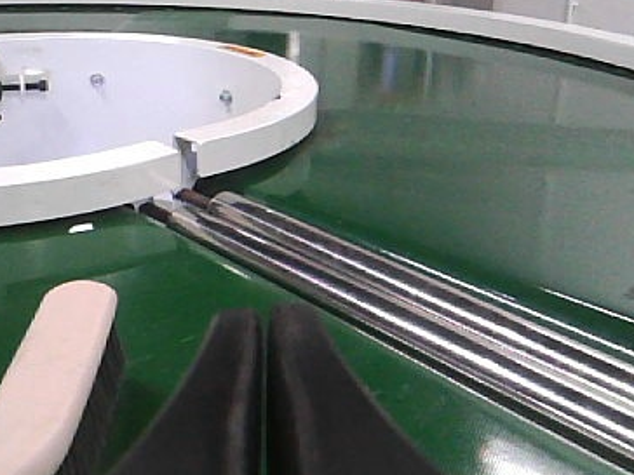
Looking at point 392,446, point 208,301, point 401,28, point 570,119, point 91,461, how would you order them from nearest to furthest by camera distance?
point 392,446
point 91,461
point 208,301
point 570,119
point 401,28

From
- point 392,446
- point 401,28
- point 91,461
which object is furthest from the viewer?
point 401,28

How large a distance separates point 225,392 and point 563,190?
695 mm

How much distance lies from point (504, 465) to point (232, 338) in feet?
1.062

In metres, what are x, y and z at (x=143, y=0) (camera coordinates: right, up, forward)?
(-0.344, 0.472, 1.660)

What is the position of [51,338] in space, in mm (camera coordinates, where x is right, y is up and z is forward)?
(-116, -44, 376)

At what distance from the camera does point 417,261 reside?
0.607 meters

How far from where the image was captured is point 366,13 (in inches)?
61.53

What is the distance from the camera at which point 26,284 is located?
54.4cm

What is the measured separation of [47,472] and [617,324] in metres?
0.353

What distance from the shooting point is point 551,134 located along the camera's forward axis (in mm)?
909

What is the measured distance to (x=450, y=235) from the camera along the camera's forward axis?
2.132 feet

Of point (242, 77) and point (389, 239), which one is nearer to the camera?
point (389, 239)

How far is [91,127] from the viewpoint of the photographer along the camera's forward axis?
3.883ft

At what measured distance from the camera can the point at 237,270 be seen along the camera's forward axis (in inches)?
22.88

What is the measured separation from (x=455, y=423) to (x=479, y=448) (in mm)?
21

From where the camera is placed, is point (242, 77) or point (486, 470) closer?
point (486, 470)

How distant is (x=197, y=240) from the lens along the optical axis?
0.623 m

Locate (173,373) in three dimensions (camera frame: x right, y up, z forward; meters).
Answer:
(-0.076, -0.072, 0.461)

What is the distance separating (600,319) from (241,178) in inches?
12.94

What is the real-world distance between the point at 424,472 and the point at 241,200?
618mm

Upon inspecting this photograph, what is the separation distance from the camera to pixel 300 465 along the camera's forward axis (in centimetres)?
8.3

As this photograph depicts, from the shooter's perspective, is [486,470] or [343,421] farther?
[486,470]
